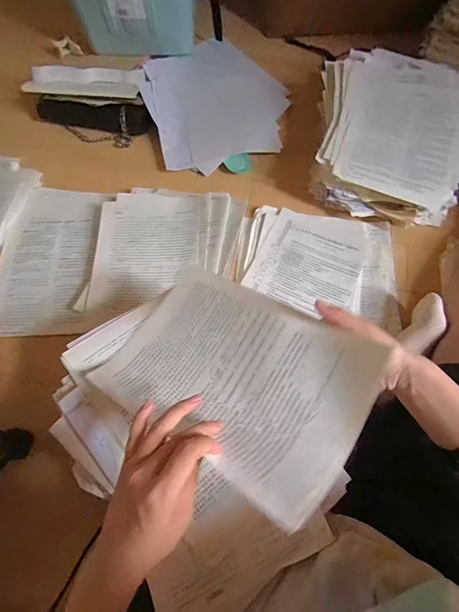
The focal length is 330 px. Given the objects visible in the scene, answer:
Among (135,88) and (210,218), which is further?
(135,88)

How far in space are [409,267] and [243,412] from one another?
0.483 meters

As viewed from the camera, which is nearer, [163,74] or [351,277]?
[351,277]

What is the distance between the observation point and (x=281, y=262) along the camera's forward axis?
2.064 ft

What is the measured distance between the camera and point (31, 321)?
23.48 inches

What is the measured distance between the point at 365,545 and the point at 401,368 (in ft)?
0.641

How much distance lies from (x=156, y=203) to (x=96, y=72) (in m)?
0.348

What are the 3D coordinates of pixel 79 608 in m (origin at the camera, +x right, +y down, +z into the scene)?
(-0.113, 0.228, 0.249)

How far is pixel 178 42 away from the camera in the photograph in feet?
2.623

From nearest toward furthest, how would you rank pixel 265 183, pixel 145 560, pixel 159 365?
1. pixel 145 560
2. pixel 159 365
3. pixel 265 183

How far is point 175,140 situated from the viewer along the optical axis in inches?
28.77

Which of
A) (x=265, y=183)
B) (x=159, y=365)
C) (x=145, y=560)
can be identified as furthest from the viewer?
(x=265, y=183)

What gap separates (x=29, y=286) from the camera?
62.6cm

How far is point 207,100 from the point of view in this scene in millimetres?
767

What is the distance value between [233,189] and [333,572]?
0.642 meters

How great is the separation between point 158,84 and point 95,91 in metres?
0.140

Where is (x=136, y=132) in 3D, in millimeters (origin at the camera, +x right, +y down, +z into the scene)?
(-207, -387, 735)

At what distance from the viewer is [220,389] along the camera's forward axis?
34.9 cm

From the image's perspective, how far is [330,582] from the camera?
31.8cm

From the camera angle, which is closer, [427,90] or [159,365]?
[159,365]

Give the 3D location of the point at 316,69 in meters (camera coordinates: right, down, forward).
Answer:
(0.219, -0.593, 0.828)

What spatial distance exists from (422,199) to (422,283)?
15.2cm

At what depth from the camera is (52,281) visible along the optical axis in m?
0.631
